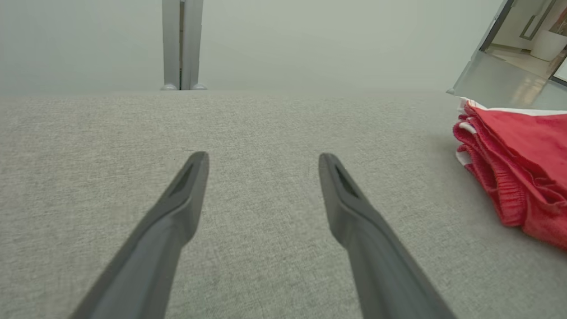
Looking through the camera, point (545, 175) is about twenty-three centimetres away.
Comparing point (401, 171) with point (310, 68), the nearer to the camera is point (401, 171).
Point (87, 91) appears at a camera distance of fifty-one centimetres.
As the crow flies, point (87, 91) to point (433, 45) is ninety-seven centimetres.
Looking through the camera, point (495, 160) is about twenty-five centimetres away.
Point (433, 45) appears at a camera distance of eighty-eight centimetres.
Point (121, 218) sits fifteen centimetres from the camera.
